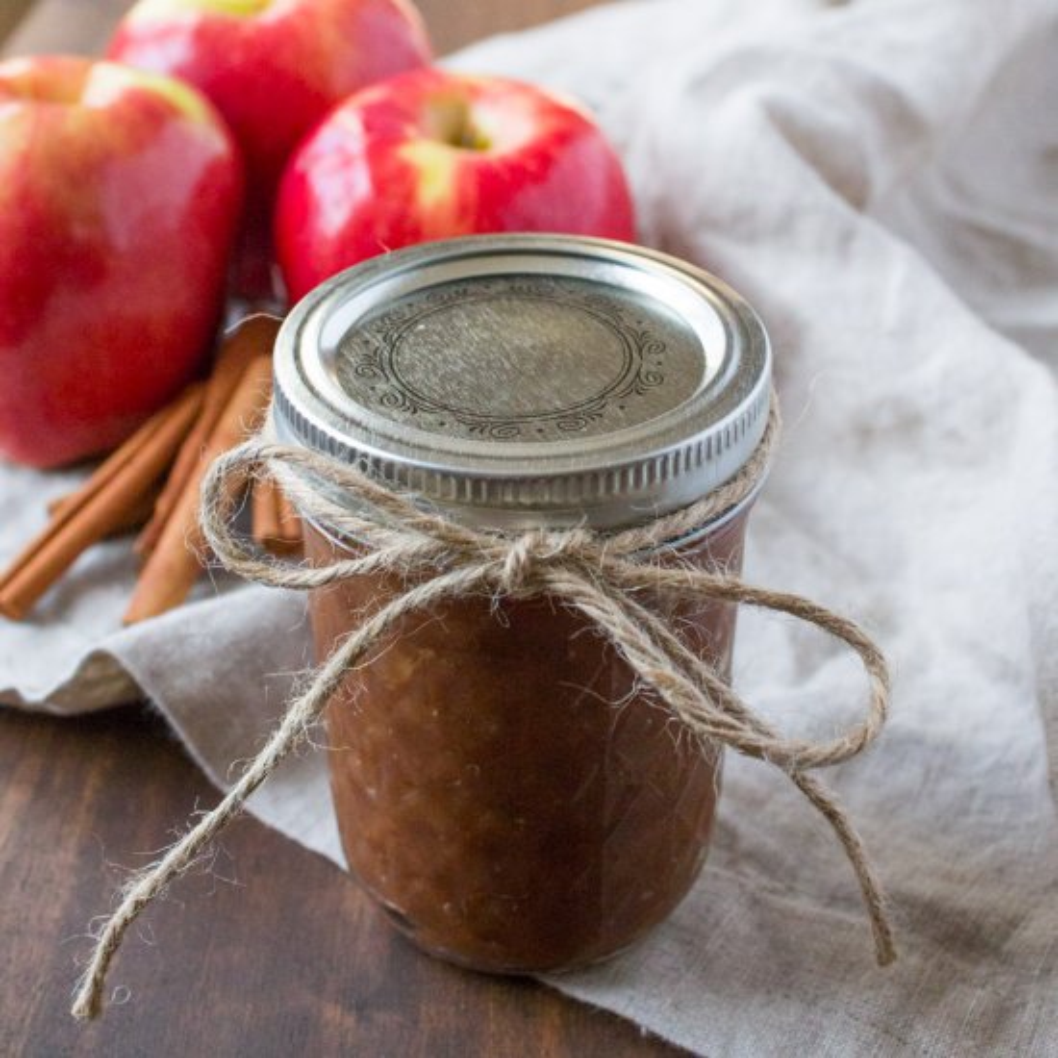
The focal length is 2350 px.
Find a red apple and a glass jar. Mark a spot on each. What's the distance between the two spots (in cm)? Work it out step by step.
Red apple: pixel (441, 174), depth ≈ 45.2 cm
Glass jar: pixel (524, 687), depth ≈ 34.7 cm
Gap in the image plane ≈ 9.3 cm
Depth gap = 45.2 - 34.7 = 10.5 cm
Distance = √(gap in the image plane² + depth gap²) = √(9.3² + 10.5²) = 14.0 cm
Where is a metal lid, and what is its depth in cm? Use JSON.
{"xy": [528, 377], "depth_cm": 35.7}
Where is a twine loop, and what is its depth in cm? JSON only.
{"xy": [512, 576], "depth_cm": 32.4}
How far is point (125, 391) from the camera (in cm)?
48.4
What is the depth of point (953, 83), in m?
0.526
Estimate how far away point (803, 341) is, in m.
0.495
